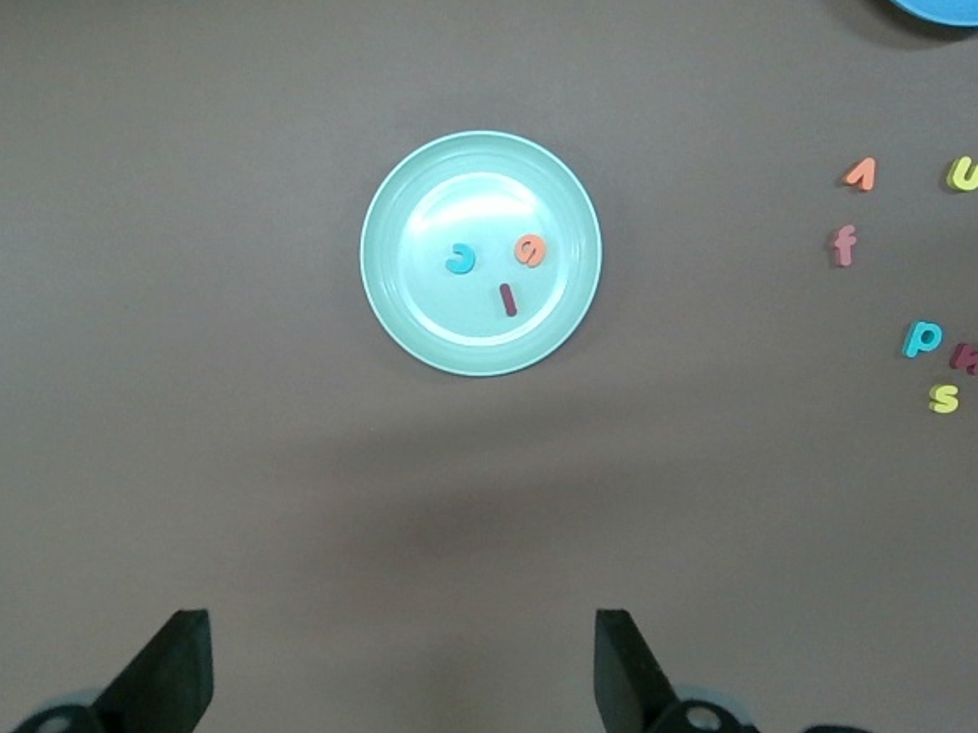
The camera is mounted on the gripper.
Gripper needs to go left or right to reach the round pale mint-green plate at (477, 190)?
right
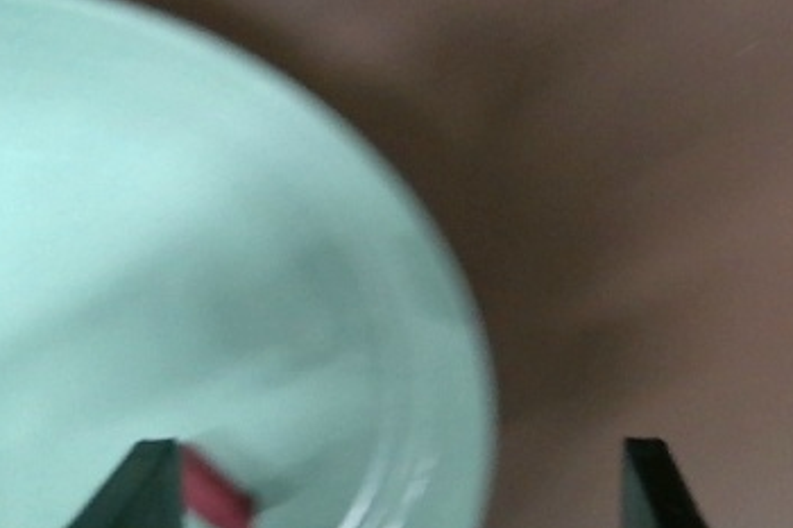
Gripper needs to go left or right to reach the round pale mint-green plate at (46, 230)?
left
